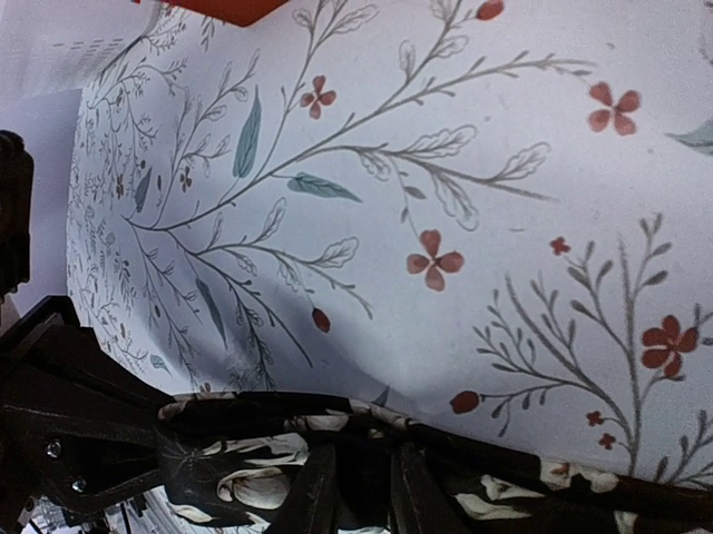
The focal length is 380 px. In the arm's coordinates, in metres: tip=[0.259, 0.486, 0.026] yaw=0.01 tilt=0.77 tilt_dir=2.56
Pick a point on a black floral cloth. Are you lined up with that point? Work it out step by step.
Black floral cloth: at (234, 450)
Going straight down, the gripper lands at: (388, 442)
Error right in the image ≈ -0.022 m
Error up in the image ≈ 0.005 m, after correcting for the viewing angle (in raw pixels, the point is below the landing spot)
Image right, in the arm's axes = (cos(yaw), sin(yaw)) = (cos(0.01), sin(0.01)) = (1.000, 0.010)
Image up, in the arm's axes = (-sin(yaw), cos(yaw)) = (-0.010, 1.000)
Move = error right · image right + error up · image up = -0.022 · (1.000, 0.010) + 0.005 · (-0.010, 1.000) = (-0.022, 0.005) m
Target = tip + move = (0.259, 0.486) + (-0.022, 0.005) = (0.237, 0.491) m
Length of the move = √((-0.022)² + 0.005²) = 0.023 m
Lined up (within 0.02 m)? 0.023 ≥ 0.02, so no
